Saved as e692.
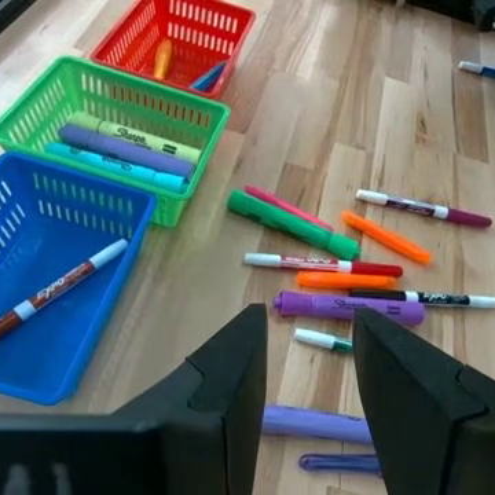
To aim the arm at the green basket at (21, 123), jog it 209 mm left and 32 mm up.
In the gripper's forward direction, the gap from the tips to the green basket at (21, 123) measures 257 mm.
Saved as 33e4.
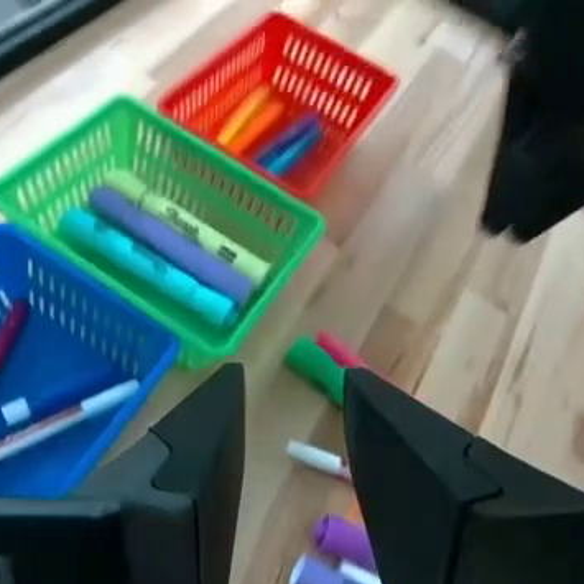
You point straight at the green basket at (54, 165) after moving 125 mm left and 25 mm up.
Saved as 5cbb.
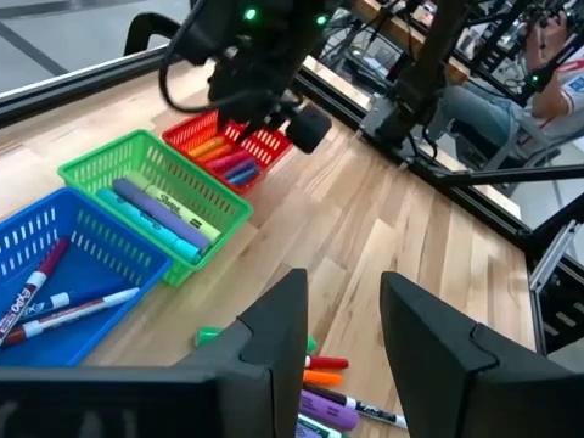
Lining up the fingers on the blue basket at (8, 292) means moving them 254 mm left and 103 mm down.
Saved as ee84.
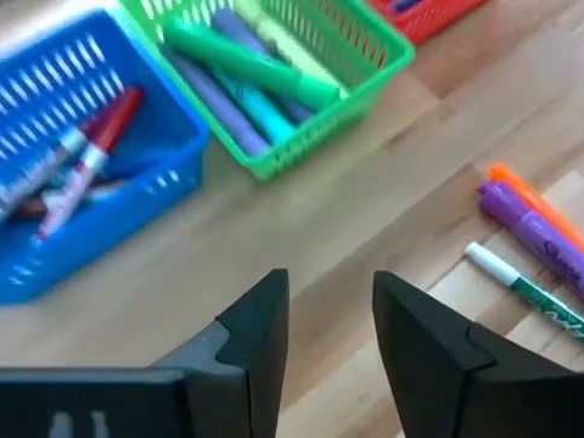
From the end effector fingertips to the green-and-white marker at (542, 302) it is 164 mm.
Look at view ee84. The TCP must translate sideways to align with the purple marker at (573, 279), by 141 mm right.
